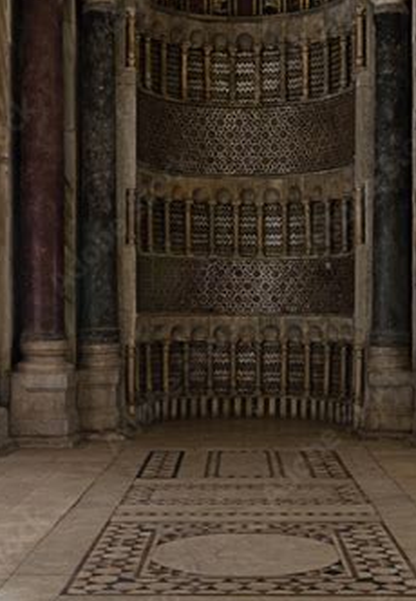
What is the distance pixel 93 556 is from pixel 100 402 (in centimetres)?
395

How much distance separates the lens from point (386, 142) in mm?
8765

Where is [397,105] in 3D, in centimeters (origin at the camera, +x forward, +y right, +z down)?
(874, 141, -145)

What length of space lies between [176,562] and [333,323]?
5.48 metres

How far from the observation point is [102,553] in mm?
4862

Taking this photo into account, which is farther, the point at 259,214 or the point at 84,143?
the point at 259,214

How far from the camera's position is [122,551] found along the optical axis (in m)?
4.91

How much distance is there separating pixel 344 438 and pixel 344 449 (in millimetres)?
660

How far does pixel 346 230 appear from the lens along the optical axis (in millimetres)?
9935

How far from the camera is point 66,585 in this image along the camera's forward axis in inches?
170

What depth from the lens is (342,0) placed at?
32.5ft

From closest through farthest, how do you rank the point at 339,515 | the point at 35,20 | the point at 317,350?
the point at 339,515
the point at 35,20
the point at 317,350

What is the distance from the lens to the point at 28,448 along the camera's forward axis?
318 inches

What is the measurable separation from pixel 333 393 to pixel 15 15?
13.3 feet

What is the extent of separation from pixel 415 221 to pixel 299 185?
78.2 inches

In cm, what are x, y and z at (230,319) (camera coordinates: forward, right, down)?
(1040, 20, 16)

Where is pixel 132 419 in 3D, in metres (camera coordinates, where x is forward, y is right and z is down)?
(9.16, -0.57, 0.90)

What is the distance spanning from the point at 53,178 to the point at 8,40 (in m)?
1.00

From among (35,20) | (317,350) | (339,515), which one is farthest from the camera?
(317,350)

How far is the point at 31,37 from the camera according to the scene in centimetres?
831

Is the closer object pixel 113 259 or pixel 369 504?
pixel 369 504

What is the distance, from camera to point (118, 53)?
9.00 m

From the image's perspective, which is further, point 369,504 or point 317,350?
point 317,350
